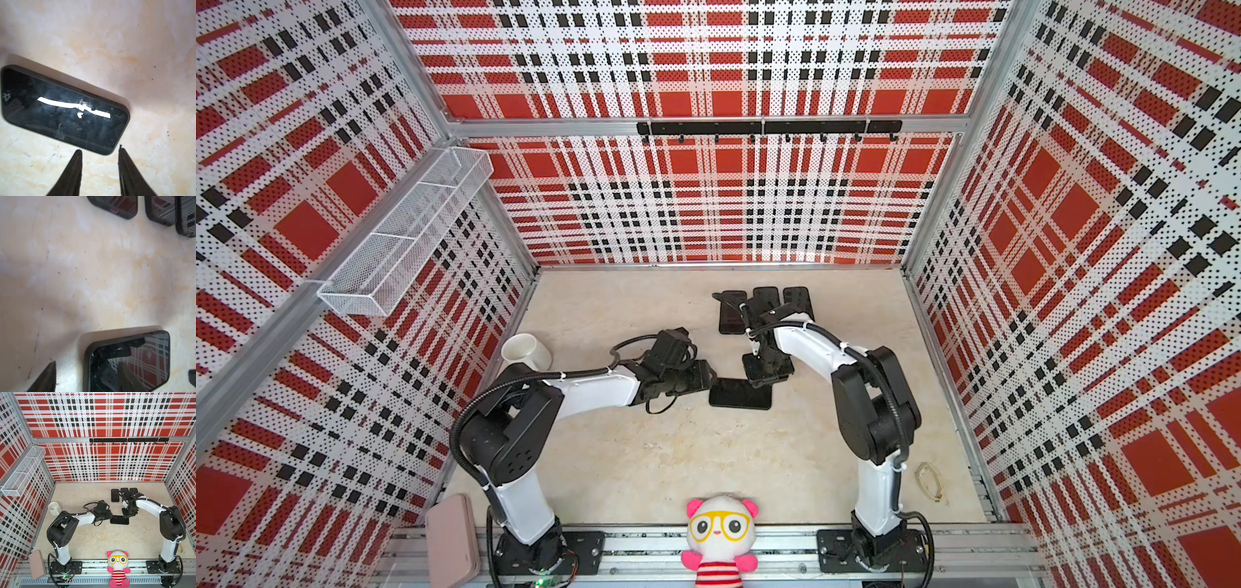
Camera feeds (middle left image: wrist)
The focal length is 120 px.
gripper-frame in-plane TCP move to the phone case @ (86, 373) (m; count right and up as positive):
[0.000, -0.025]
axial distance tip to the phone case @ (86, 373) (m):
0.015
